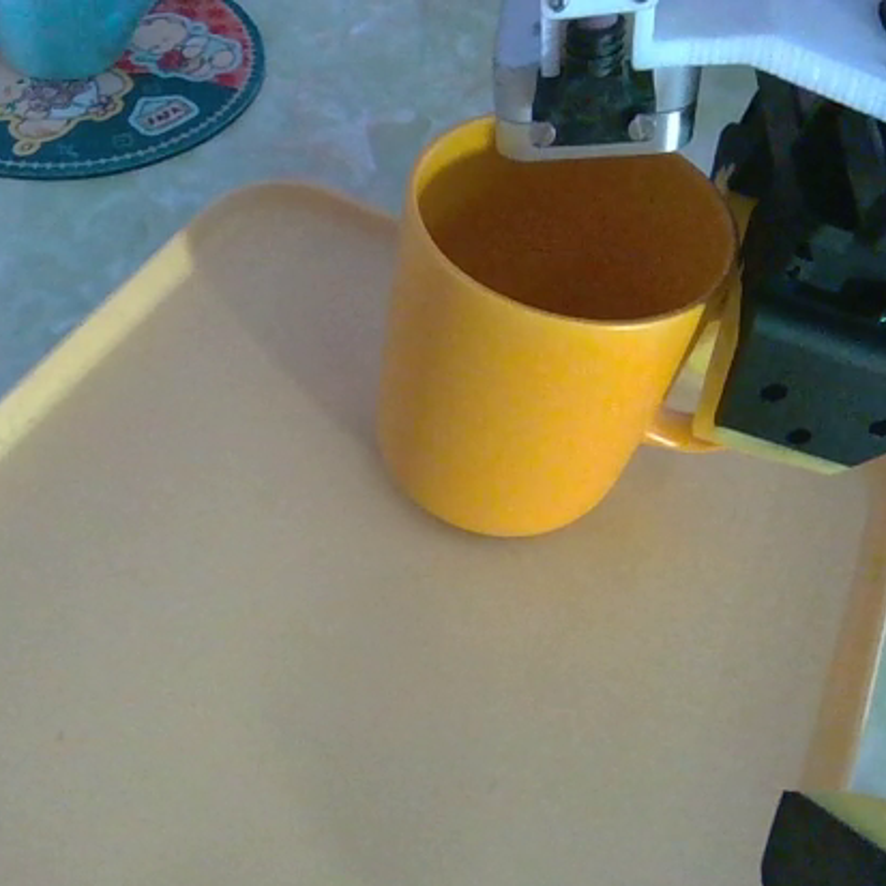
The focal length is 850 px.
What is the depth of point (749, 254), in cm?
18.5
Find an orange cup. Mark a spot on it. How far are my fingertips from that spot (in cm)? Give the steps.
Where the fingertips would meet: at (355, 777), depth ≈ 9.5 cm
Orange cup: at (539, 387), depth ≈ 19.5 cm
Forward = object depth - fingertip depth = 19.5 - 9.5 = 10.0 cm
Right of the fingertips ≈ 4.4 cm
Down from the fingertips ≈ -5.9 cm
Total distance = √(forward² + right² + down²) = √(10.0² + 4.4² + (-5.9)²) = 12.4 cm
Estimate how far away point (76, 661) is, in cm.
23.5
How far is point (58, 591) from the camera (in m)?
0.246
